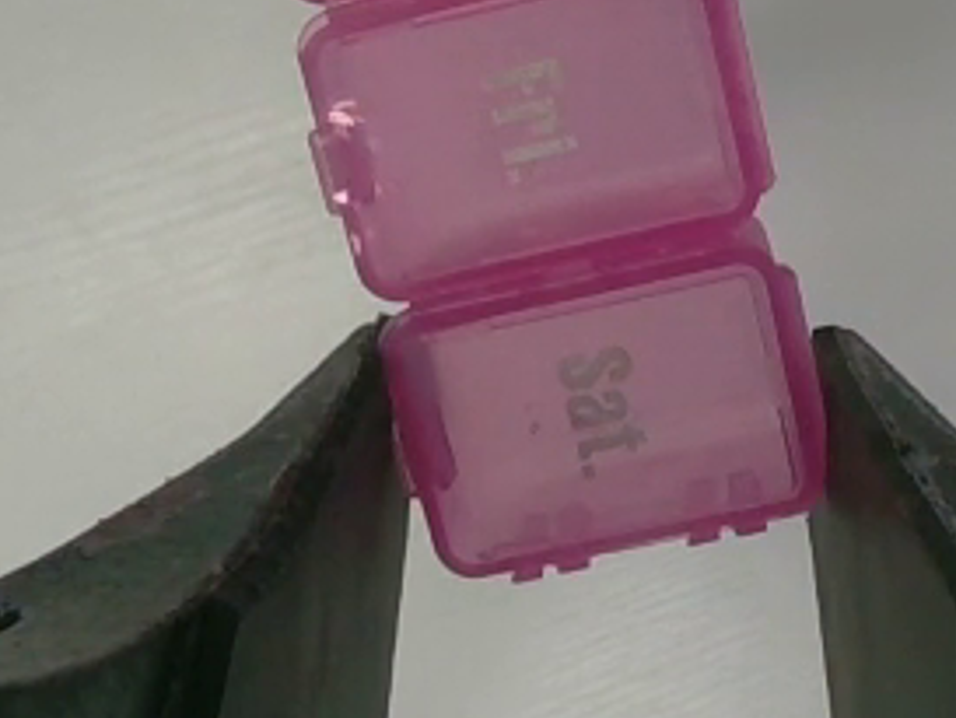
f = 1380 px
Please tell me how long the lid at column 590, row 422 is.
Looks like 39 mm.
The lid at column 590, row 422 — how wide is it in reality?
Approximately 25 mm.
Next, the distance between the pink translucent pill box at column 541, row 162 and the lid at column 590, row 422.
Around 25 mm.
